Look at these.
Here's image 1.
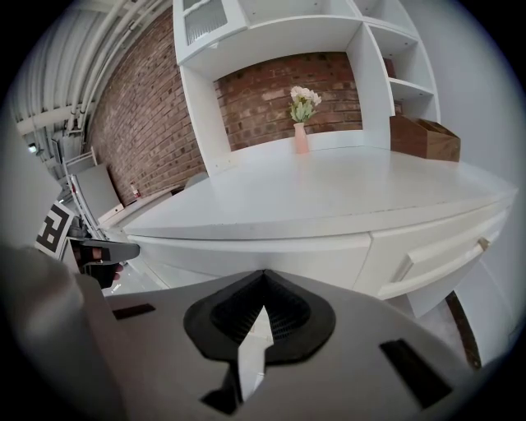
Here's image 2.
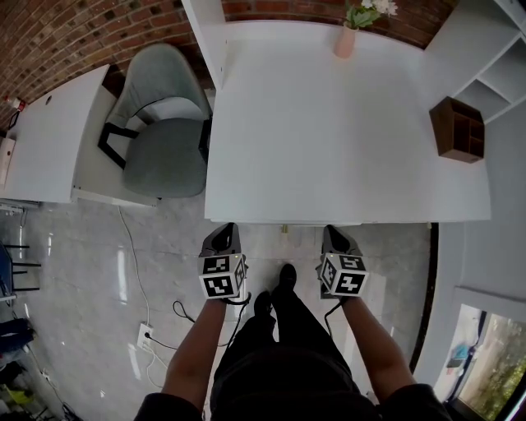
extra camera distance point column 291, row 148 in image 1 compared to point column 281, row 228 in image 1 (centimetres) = 46.8
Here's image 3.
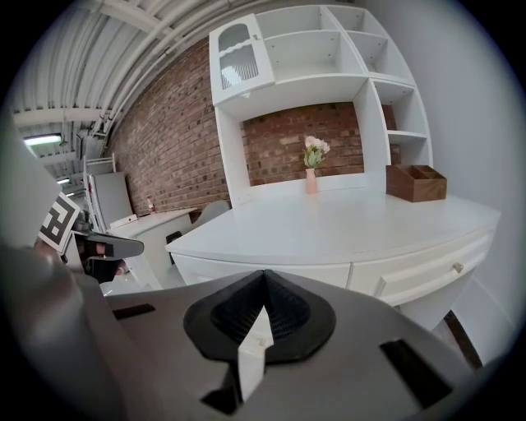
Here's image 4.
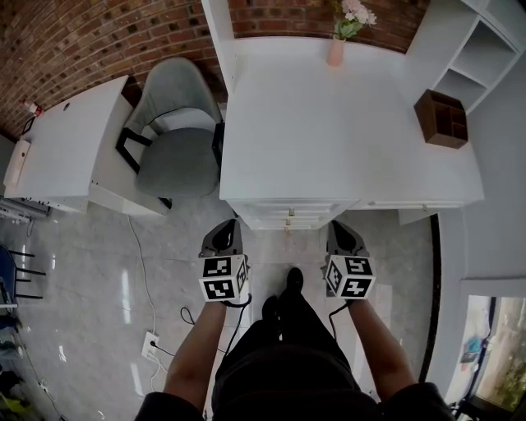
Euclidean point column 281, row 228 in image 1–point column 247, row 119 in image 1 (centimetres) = 73.4
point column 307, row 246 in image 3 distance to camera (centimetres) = 19.8
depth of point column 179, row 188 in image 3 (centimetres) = 107.2
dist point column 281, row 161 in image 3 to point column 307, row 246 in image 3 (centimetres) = 68.2
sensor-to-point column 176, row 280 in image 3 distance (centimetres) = 57.9
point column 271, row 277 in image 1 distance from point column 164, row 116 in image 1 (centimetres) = 121.5
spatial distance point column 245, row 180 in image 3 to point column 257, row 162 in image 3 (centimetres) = 17.3
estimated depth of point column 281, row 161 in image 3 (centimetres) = 77.0
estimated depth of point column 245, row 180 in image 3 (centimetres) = 74.0
